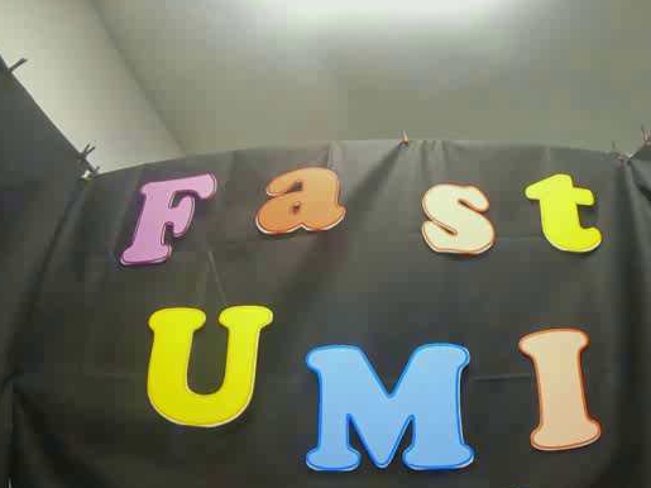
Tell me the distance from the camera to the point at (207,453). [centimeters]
72.2 centimeters
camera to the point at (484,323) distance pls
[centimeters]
77.4 centimeters
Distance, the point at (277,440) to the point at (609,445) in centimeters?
70.0 centimeters
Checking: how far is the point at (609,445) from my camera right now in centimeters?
57.7 centimeters
